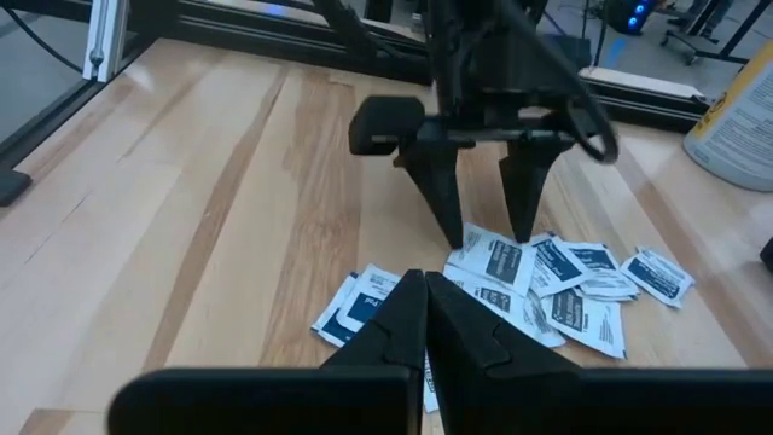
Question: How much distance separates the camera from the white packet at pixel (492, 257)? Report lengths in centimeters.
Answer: 27.7

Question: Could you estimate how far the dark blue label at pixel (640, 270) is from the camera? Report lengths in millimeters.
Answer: 302

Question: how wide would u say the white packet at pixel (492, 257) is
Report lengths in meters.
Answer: 0.050

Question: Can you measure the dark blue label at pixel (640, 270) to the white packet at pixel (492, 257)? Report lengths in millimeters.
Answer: 125

